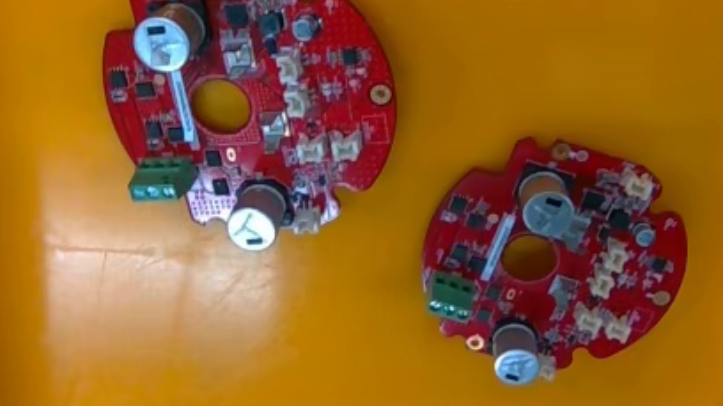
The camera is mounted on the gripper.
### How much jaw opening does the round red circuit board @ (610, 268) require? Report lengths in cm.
9.1 cm

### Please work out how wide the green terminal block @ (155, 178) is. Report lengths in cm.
1.9 cm

